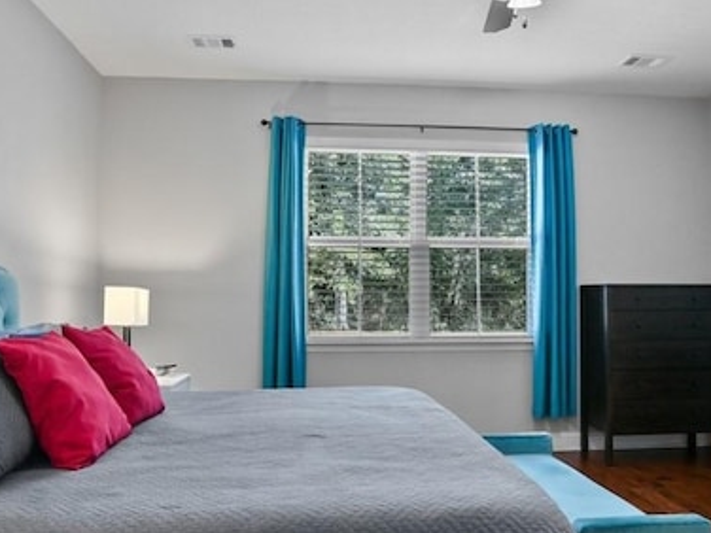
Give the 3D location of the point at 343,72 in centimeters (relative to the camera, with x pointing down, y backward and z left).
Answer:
(-129, -419, 7)

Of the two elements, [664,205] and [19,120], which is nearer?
[19,120]

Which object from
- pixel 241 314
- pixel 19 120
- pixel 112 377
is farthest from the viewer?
pixel 241 314

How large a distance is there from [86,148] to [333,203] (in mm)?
1626

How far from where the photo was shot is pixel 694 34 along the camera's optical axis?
3.48 m

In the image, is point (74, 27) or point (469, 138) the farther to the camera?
point (469, 138)

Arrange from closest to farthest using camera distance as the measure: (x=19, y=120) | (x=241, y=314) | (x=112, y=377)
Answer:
(x=112, y=377) → (x=19, y=120) → (x=241, y=314)

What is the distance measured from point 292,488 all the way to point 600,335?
322cm

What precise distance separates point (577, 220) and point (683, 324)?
39.7 inches

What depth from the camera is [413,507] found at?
4.21 ft

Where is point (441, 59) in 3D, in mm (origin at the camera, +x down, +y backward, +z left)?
(-1290, -3910, -543)

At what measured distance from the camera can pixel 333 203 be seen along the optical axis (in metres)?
4.46

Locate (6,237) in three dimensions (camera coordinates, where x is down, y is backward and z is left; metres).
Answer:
(-0.14, -3.02, 1.63)

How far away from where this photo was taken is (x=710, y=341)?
158 inches

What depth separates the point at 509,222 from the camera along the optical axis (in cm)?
452

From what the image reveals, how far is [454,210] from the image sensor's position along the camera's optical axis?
451cm

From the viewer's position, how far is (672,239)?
4533 mm

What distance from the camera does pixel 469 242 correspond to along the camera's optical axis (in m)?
4.49

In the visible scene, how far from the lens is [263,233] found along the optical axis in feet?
14.2

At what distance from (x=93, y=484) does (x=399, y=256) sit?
3.22 meters

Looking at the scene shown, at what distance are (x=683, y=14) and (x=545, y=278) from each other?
1.83 metres

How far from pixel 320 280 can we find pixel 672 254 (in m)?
2.60
